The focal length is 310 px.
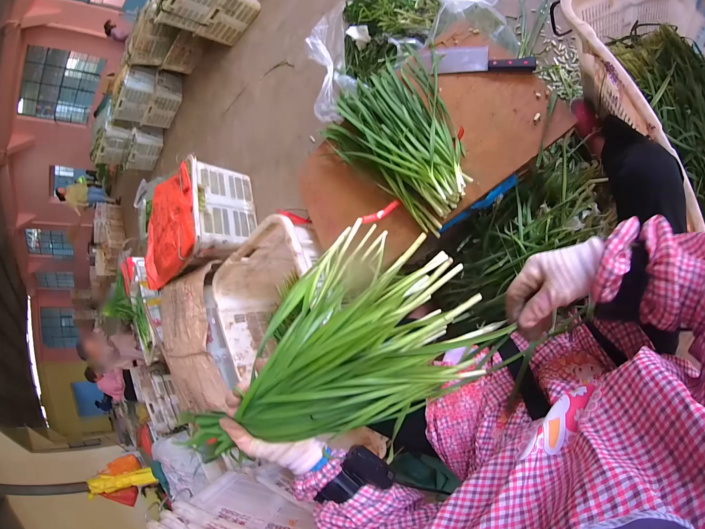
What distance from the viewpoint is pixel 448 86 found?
1.753ft

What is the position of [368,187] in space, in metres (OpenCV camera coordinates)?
(0.034, -0.169, 0.655)

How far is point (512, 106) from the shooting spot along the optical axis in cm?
45.5

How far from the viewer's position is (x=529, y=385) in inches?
16.81

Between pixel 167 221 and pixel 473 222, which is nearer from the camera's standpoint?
pixel 473 222

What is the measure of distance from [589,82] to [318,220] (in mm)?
763

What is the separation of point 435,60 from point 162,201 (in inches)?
53.16

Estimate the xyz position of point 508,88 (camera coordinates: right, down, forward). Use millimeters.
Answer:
(296, -332, 458)

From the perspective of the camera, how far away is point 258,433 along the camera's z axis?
0.323m

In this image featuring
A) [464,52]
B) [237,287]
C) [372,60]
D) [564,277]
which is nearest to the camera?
[564,277]

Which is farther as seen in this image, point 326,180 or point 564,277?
point 326,180

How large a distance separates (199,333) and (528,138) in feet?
4.086

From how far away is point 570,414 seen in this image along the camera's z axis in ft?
0.775

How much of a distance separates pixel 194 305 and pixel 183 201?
1.362 ft

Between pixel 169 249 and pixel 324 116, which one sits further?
pixel 169 249

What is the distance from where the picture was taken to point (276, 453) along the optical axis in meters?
0.320

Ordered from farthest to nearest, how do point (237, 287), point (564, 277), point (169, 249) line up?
1. point (169, 249)
2. point (237, 287)
3. point (564, 277)

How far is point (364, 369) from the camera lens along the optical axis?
0.325m

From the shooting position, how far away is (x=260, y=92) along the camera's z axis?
1465mm

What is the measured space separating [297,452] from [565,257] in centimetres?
37.6

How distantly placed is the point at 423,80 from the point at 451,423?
666mm

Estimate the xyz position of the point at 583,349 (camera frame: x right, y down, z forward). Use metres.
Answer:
(0.324, 0.128, 0.332)

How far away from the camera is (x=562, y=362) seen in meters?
0.335
